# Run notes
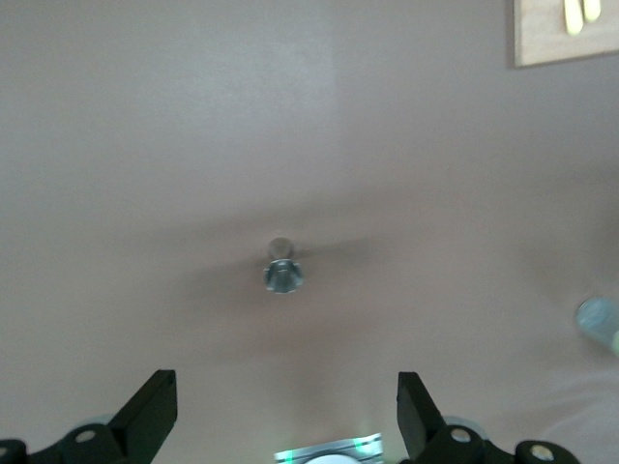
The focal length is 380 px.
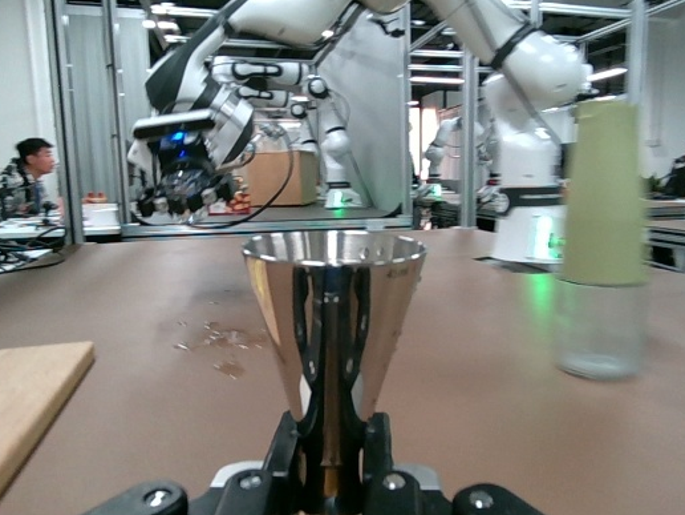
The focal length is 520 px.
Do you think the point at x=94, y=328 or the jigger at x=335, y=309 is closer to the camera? jigger at x=335, y=309
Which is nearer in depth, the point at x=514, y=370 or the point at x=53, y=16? point at x=514, y=370
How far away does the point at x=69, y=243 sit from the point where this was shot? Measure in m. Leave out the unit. 1.425
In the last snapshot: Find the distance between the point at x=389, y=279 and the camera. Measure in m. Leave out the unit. 0.103
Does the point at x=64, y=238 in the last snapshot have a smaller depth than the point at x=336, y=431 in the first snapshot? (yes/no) No
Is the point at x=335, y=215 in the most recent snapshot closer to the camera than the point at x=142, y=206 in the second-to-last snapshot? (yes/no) No
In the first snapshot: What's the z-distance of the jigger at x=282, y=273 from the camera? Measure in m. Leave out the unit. 0.492
